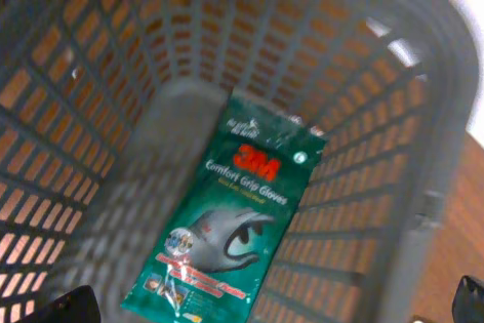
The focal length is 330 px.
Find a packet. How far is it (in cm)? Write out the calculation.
Position in the image: (193, 292)
Endpoints: (182, 200), (278, 244)
Apparent span = sqrt((278 - 182)**2 + (244 - 200)**2) = 106 px
Actual span ~ 13.3 cm
Depth = focal length * actual span / apparent span = 330 * 13.3 / 106 = 41.4 cm
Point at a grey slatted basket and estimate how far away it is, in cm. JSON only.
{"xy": [79, 73], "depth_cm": 27.4}
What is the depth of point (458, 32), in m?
0.223
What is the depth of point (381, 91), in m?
0.301
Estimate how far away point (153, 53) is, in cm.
35.6
